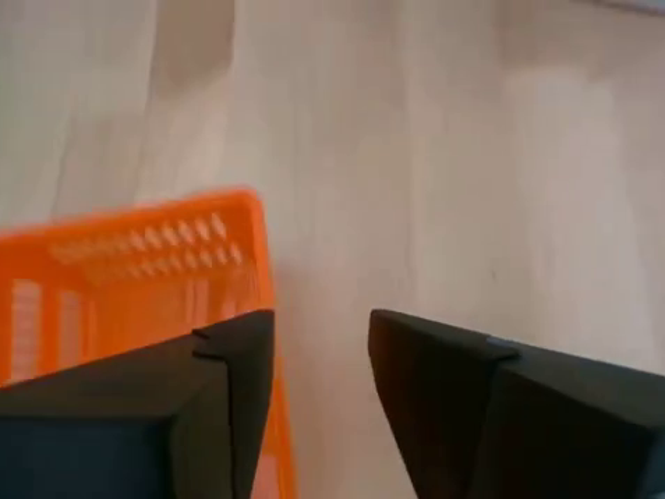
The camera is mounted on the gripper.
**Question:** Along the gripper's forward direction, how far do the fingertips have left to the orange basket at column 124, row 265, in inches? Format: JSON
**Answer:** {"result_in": 4.5}

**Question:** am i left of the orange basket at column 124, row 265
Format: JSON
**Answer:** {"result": false}

